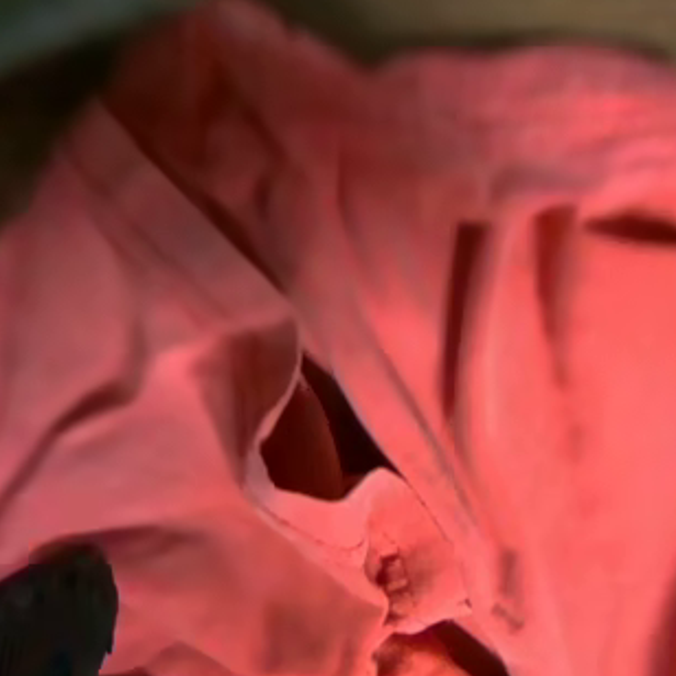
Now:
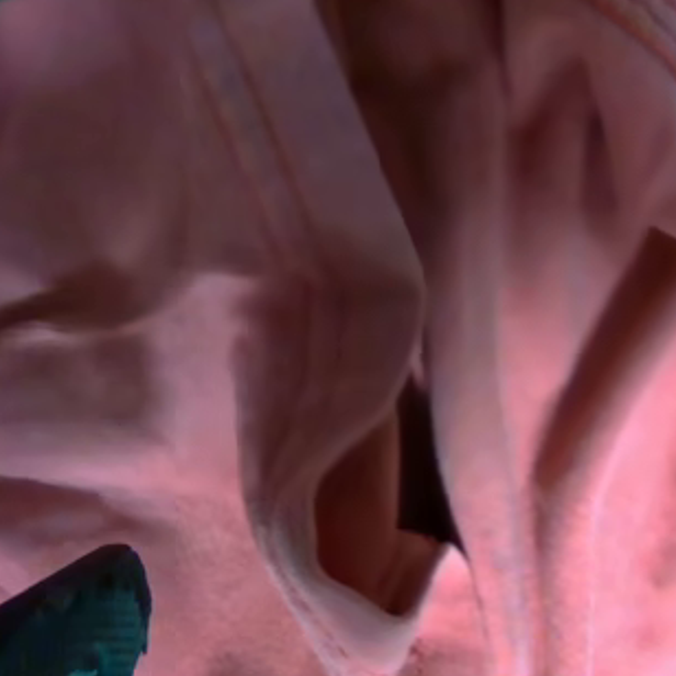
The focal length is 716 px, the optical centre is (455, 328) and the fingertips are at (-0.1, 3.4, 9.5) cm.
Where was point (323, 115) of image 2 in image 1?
[195, 237]
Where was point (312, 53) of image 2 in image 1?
[174, 201]
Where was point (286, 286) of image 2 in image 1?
[215, 345]
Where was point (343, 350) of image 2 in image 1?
[259, 369]
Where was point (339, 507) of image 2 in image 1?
[286, 460]
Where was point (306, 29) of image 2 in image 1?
[165, 189]
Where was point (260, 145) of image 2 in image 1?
[163, 267]
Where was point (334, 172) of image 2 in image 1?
[214, 265]
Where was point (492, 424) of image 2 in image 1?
[394, 388]
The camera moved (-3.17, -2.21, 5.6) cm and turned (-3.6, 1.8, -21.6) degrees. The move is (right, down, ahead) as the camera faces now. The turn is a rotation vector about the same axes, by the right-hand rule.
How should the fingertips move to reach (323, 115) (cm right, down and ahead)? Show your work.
In image 1: (195, 237)
Lens distortion: small
With the camera's turn undone = (195, 237) rotated by (3.6, -1.8, 21.6) degrees = (228, 94)
Parallax in x = 228 - 323 = -95 px
Pixels from centre = 228 - 455 = -227 px
Depth = (focal length * move right - pixels from centre * move ahead) / parallax = (716 * (-3.17) - (-227) * 5.6) / (-95) = (-2269.72 - (-1271.2)) / (-95) = -998.52 / (-95) = 10.5 cm
Right of the camera = (x - centre x) * depth / focal length = (323 - 455) * 10.5 / 716 = -1.9 cm
Down from the camera = (y - centre y) * depth / focal length = (115 - 328) * 10.5 / 716 = -3.1 cm
From the fingertips = (right, down, depth) - fingertips = (-1.9, -3.1, 10.5) - (-0.1, 3.4, 9.5) = (-1.8, -6.5, 1.0) cm
Is that point where the fingertips would close? no
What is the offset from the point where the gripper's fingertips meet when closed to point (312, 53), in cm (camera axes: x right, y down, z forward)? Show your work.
In image 1: (174, 201)
Lens distortion: small
With the camera's turn undone = (174, 201) rotated by (3.6, -1.8, 21.6) degrees = (220, 51)
Parallax in x = 220 - 312 = -92 px
Pixels from centre = 220 - 455 = -235 px
Depth = (focal length * move right - pixels from centre * move ahead) / parallax = (716 * (-3.17) - (-235) * 5.6) / (-92) = (-2269.72 - (-1316)) / (-92) = -953.72 / (-92) = 10.4 cm
Right of the camera = (x - centre x) * depth / focal length = (312 - 455) * 10.4 / 716 = -2.1 cm
Down from the camera = (y - centre y) * depth / focal length = (53 - 328) * 10.4 / 716 = -4.0 cm
From the fingertips = (right, down, depth) - fingertips = (-2.1, -4.0, 10.4) - (-0.1, 3.4, 9.5) = (-2.0, -7.4, 0.9) cm
Is that point where the fingertips would close? no
